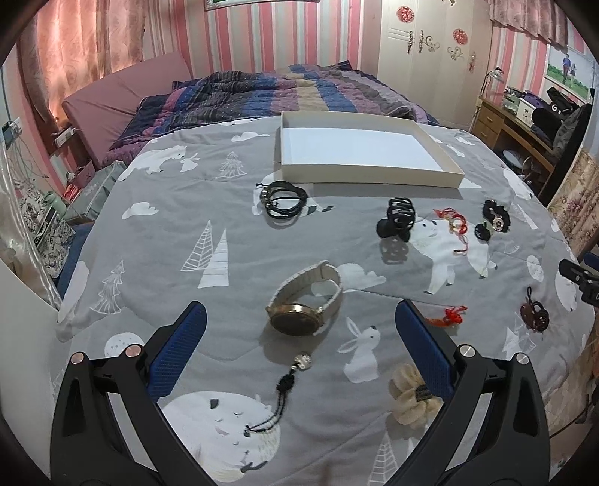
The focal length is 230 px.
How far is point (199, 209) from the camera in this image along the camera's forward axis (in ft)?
1.012

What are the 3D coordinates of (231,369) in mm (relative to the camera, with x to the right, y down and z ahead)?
(-61, 118, 178)

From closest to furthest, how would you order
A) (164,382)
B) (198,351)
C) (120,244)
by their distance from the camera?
(164,382) < (198,351) < (120,244)

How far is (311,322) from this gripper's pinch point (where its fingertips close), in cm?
6.6

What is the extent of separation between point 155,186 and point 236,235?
212 millimetres

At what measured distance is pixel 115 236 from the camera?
10.76 inches

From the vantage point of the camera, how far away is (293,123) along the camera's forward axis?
482 millimetres

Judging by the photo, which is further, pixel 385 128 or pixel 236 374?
pixel 385 128

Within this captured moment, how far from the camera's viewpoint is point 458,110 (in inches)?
84.46

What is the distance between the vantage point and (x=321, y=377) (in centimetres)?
17.6

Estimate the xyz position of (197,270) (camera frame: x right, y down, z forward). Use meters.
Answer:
(-0.116, 0.037, 0.244)

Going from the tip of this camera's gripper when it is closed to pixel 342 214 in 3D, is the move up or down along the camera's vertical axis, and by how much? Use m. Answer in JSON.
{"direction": "up", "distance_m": 0.067}

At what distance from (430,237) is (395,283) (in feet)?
0.323

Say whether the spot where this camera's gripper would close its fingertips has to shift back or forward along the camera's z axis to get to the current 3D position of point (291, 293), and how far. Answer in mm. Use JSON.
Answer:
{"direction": "forward", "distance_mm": 95}

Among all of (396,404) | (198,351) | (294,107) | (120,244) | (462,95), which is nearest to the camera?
(396,404)

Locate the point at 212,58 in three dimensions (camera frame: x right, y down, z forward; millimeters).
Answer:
(-1093, -2253, 2088)

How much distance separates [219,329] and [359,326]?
135 mm

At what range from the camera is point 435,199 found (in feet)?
1.087

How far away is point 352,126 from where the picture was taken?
1.590 feet

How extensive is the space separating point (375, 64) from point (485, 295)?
268.0 centimetres

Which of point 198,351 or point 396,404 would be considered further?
point 198,351

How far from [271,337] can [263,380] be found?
1.69 inches

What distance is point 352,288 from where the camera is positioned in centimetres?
23.5

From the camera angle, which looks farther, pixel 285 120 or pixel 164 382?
pixel 285 120

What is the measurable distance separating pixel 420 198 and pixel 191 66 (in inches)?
125.95

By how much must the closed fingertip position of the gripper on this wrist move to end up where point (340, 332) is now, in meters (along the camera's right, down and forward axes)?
(0.039, 0.055, 0.073)

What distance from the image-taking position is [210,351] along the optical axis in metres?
0.188
